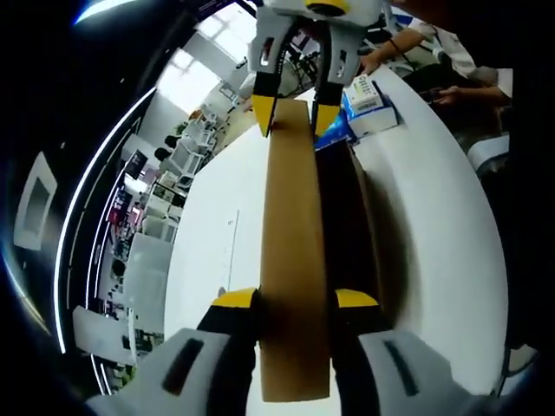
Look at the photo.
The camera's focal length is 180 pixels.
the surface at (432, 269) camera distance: 18.7cm.
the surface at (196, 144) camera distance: 291.3cm.
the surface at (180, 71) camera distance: 308.8cm.
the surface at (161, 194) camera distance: 396.5cm.
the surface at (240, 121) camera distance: 359.7cm.
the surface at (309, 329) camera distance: 8.6cm.
